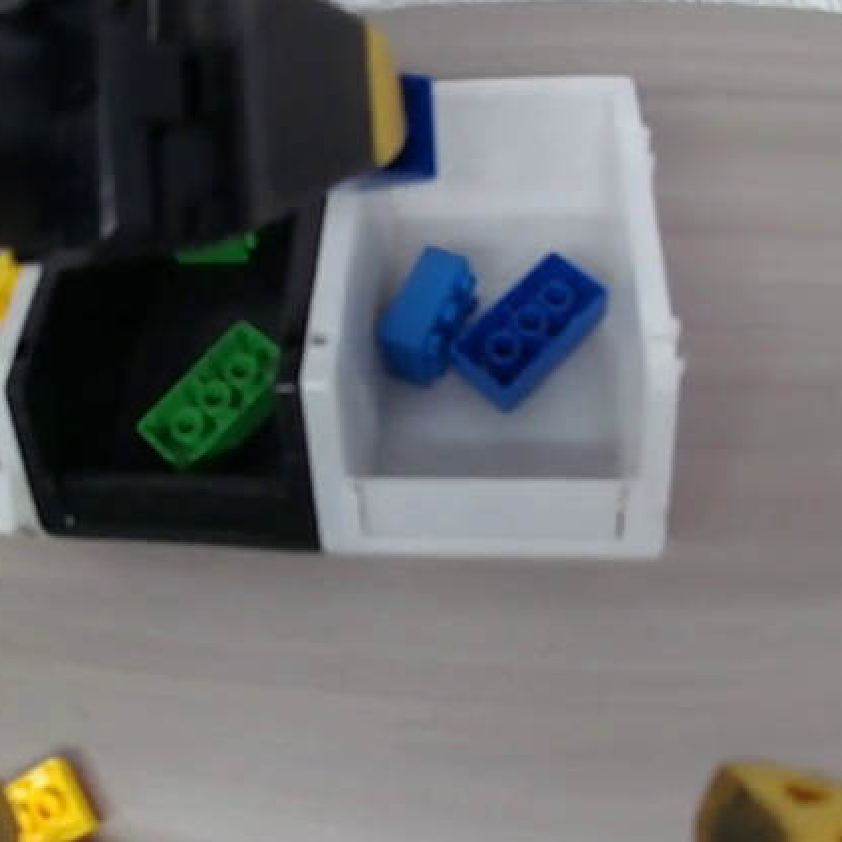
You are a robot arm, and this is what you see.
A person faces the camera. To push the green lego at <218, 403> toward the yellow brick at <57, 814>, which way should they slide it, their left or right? right
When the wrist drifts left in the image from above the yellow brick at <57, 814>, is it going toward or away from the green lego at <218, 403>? away from
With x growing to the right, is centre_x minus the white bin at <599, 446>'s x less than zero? yes
